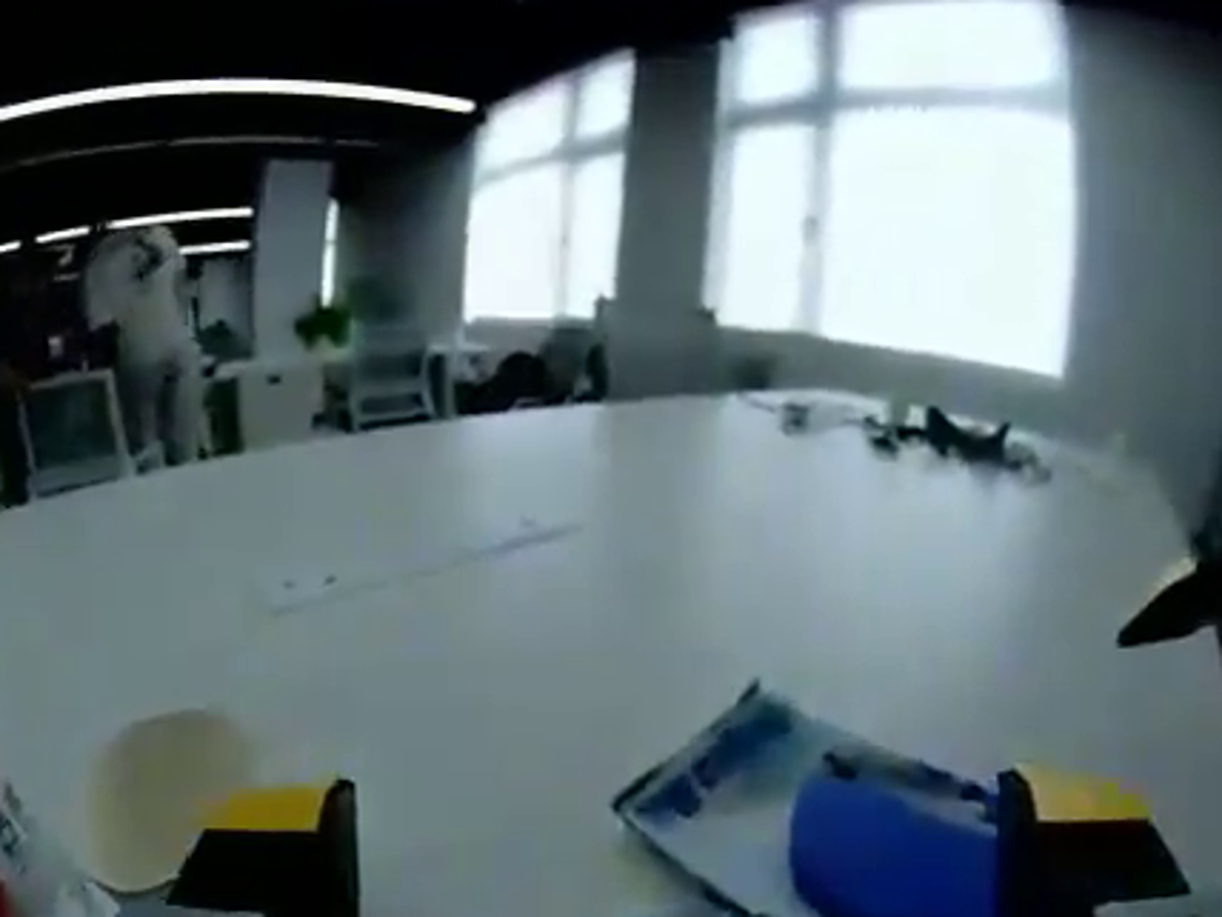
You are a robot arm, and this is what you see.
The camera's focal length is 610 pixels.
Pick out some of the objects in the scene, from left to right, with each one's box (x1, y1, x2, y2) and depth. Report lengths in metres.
1. green potted plant: [294, 297, 351, 351]; 2.997 m
2. office chair: [348, 326, 440, 431]; 2.988 m

